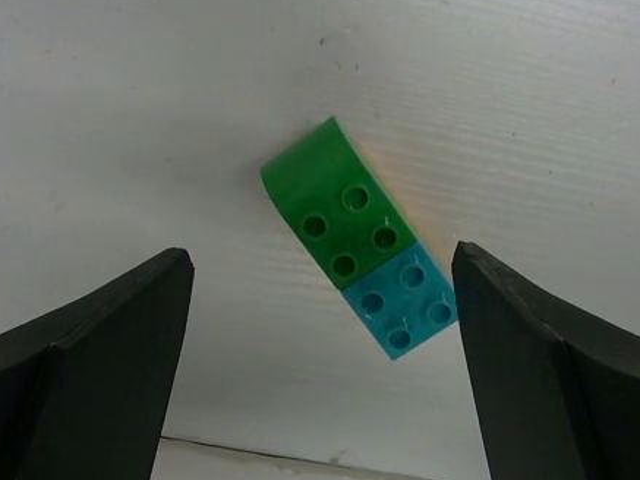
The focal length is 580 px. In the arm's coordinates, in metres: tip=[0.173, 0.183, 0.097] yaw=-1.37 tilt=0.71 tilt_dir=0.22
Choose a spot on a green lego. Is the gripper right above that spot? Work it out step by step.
Green lego: at (324, 189)
Going straight down, the gripper lands at: (327, 224)
Error right in the image ≈ -0.001 m
Error up in the image ≈ 0.011 m
Image right, in the arm's axes = (cos(yaw), sin(yaw)) = (cos(-1.37), sin(-1.37)) = (0.199, -0.980)
Image up, in the arm's axes = (-sin(yaw), cos(yaw)) = (0.980, 0.199)
Move = error right × image right + error up × image up = -0.001 × (0.199, -0.980) + 0.011 × (0.980, 0.199) = (0.011, 0.003) m
New position = tip + move = (0.173, 0.183) + (0.011, 0.003) = (0.184, 0.186) m
Distance to move = √(0.011² + 0.003²) = 0.011 m
Lined up (within 0.02 m)? 0.011 < 0.02, so yes
